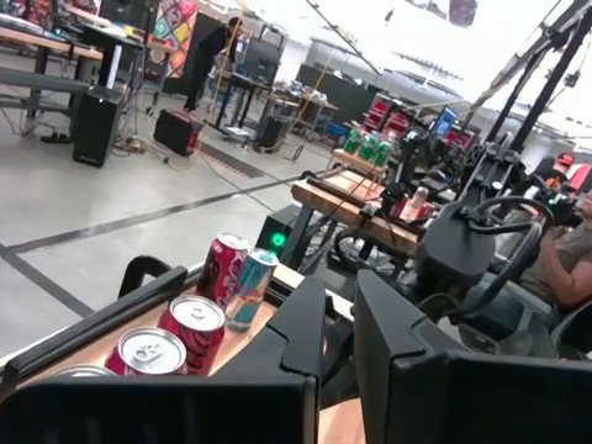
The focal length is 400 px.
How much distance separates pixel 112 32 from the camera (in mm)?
3595

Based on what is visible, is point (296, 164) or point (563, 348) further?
point (296, 164)

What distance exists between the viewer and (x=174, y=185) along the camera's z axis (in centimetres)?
365.3

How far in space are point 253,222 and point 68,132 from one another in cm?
187.8

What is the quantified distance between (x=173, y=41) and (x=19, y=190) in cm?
328.2

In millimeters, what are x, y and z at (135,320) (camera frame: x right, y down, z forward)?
(-241, 147, 591)

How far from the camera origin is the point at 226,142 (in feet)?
18.898

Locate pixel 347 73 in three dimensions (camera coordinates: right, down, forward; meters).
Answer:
(0.680, -1.977, 5.334)

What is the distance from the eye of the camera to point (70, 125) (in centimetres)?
348.4

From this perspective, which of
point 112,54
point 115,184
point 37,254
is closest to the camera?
point 37,254

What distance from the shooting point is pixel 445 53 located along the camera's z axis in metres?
4.857

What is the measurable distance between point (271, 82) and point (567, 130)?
11.904 feet

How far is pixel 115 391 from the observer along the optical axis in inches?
1.37

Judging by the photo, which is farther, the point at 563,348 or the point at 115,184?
the point at 115,184

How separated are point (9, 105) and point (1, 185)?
101.9 centimetres

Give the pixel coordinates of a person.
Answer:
(582, 248)

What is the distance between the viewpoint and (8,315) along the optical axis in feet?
5.222

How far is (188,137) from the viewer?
4.469 m
